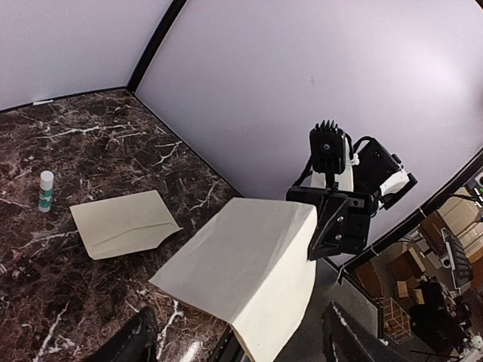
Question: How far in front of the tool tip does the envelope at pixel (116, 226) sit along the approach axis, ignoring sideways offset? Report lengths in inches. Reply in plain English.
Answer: The forward distance from the fingertips along the gripper's pointing direction to the envelope at pixel (116, 226) is 12.9 inches.

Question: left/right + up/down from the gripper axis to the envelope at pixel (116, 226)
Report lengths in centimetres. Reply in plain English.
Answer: The sideways and vertical offset from the gripper's axis to the envelope at pixel (116, 226) is 23.7 centimetres to the left and 18.3 centimetres down.

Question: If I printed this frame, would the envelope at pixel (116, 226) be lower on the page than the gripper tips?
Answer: No.

